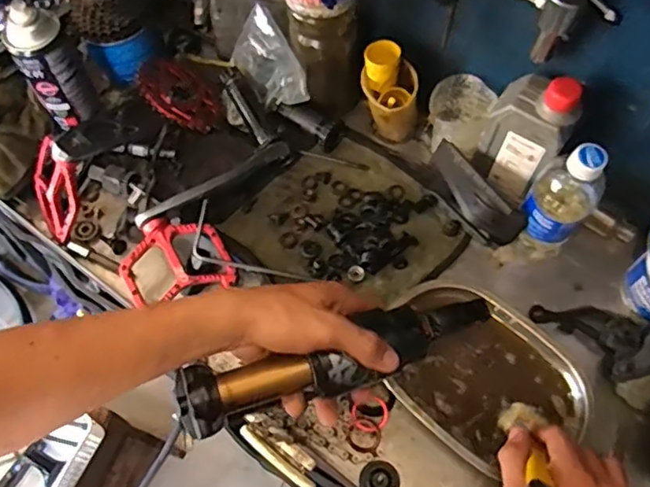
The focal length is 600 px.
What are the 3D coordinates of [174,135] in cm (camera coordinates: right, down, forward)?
(-19.2, -13.8, 76.1)

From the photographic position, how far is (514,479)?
1.633ft

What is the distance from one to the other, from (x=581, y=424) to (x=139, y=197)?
0.541 m

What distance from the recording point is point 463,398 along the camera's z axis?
612 millimetres

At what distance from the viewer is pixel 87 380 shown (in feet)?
1.318

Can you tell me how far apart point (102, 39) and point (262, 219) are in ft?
0.985

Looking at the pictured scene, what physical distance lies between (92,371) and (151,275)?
28.6cm

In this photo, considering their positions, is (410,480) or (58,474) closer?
(410,480)

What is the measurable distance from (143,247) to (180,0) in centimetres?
38.3

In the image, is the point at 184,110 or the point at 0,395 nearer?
the point at 0,395

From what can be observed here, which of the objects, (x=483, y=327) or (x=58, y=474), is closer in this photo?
(x=483, y=327)

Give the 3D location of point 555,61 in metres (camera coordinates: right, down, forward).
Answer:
(0.221, -0.175, 0.581)

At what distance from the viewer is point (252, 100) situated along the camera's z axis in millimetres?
762

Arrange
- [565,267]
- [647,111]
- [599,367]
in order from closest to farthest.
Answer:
[647,111]
[599,367]
[565,267]

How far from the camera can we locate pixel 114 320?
1.367ft

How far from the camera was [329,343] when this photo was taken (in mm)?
430

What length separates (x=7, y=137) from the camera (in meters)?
0.710

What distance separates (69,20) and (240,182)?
31.7 centimetres

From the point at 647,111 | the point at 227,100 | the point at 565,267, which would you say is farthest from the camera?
the point at 227,100

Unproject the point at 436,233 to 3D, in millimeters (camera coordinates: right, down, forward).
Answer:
(131, -12, 703)

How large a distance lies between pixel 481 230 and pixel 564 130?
0.495ft

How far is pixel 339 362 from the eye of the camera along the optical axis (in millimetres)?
451

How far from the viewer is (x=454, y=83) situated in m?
0.686
